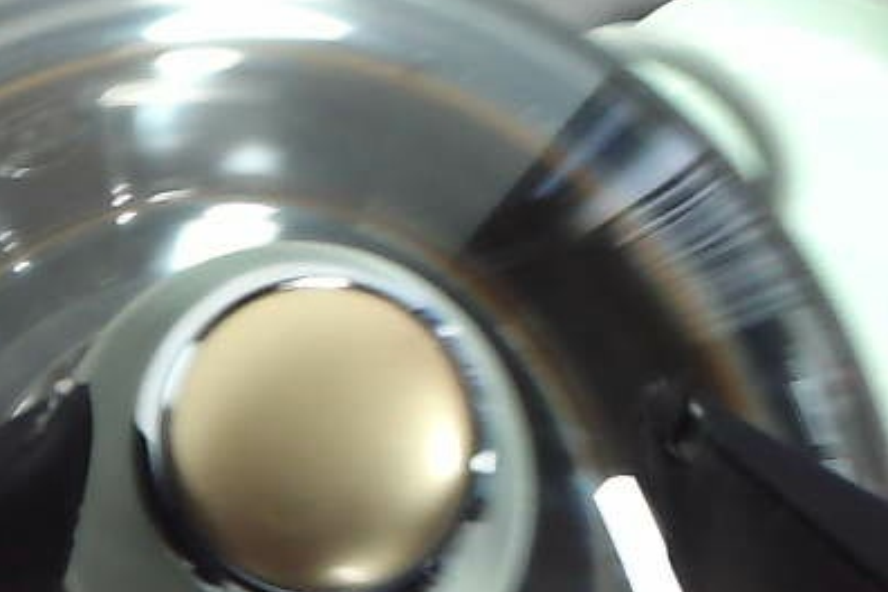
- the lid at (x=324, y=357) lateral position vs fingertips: left: 0.6 centimeters
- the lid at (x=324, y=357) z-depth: 13.3 centimeters
